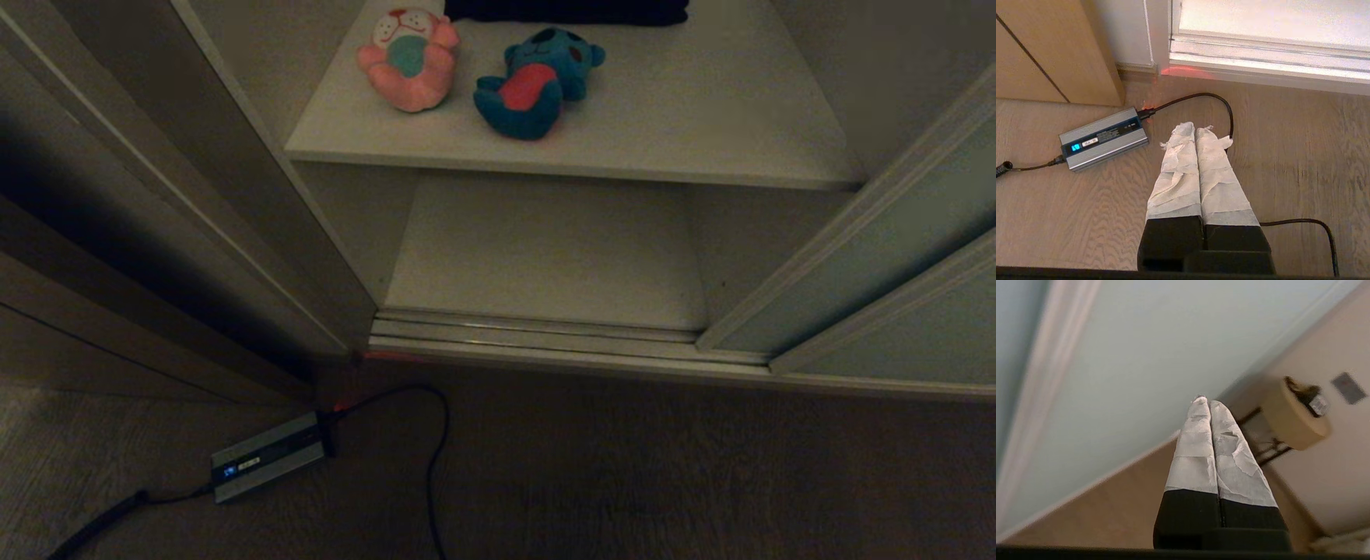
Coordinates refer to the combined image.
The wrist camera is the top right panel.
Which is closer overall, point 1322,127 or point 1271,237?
point 1271,237

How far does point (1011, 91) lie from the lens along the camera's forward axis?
0.704 m

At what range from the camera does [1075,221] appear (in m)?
0.679

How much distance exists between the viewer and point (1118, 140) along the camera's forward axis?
696 mm

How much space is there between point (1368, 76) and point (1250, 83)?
0.333m

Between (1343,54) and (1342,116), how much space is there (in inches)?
7.36

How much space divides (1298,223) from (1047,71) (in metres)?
0.760

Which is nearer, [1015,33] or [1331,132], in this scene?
[1015,33]

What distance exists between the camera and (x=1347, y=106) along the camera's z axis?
0.833 metres

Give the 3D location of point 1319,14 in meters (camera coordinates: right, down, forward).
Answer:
(0.428, -0.396, 0.830)

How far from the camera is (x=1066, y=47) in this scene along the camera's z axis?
1.658 feet

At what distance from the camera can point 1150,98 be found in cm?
80.2

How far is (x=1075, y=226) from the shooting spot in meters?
0.675

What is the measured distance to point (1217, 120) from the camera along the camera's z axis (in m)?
0.793

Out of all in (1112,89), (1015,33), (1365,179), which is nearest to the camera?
(1015,33)

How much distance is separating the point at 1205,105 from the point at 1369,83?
19.35 inches

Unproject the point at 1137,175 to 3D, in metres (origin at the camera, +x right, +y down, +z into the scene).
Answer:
(-0.132, 0.103, 0.726)

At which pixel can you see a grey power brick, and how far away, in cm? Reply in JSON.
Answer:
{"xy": [1103, 139], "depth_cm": 69.4}
